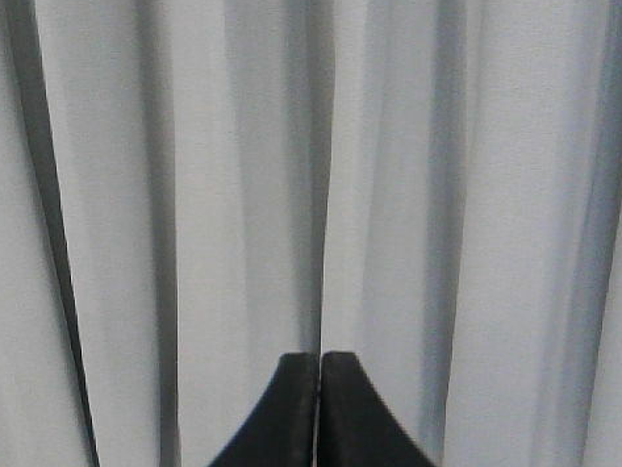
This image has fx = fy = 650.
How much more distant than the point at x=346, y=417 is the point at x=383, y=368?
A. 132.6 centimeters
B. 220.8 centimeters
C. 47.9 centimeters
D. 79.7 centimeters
C
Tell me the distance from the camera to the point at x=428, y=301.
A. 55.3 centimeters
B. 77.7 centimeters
A
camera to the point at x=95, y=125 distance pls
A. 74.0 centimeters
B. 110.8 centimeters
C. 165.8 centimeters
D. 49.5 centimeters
D
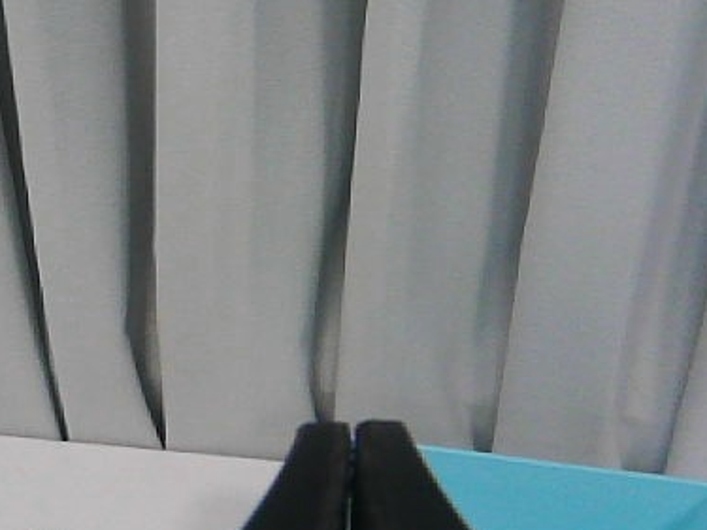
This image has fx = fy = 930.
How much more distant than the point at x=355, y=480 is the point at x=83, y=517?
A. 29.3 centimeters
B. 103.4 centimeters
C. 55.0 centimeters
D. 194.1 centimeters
C
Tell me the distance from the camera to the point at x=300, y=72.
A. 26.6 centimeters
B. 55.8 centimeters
B
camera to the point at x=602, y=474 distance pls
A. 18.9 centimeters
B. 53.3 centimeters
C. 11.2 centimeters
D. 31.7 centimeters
B
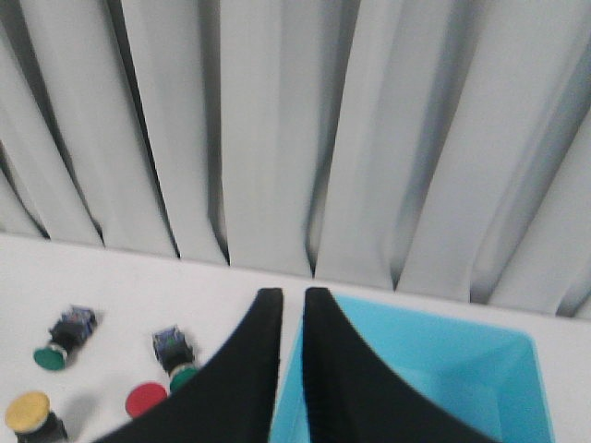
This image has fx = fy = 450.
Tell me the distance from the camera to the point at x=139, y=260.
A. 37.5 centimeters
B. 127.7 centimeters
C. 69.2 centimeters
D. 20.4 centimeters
C
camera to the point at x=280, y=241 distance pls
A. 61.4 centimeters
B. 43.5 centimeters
A
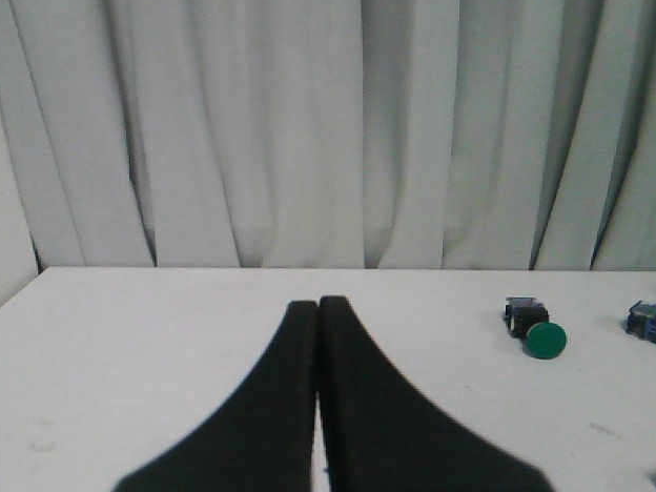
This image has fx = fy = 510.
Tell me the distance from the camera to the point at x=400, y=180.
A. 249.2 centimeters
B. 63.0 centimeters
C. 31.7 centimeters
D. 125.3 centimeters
B
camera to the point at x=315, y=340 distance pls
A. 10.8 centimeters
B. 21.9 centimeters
A
